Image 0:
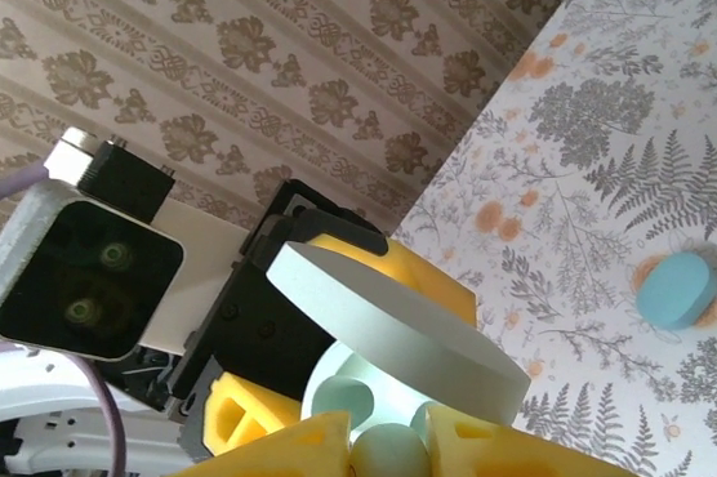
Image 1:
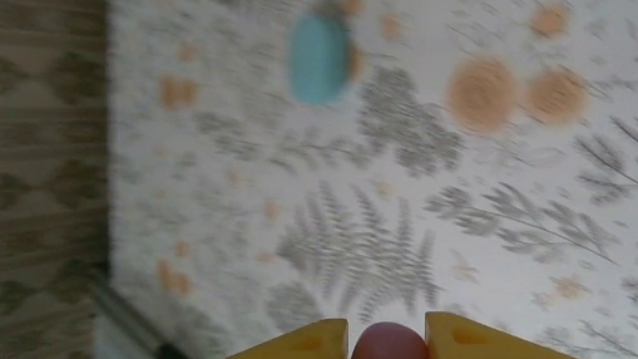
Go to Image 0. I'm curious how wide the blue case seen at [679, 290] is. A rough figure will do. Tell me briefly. 59 millimeters, roughly.
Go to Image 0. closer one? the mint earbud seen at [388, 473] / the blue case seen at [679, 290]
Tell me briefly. The mint earbud, I think.
